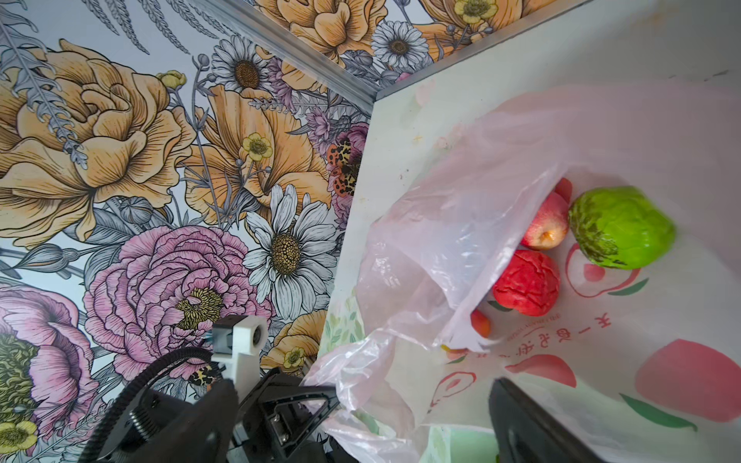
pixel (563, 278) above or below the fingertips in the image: above
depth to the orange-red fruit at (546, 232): 11.0 in
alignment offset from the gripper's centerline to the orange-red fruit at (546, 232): right 7.9 in, down 1.0 in
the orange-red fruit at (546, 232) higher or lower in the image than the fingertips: higher
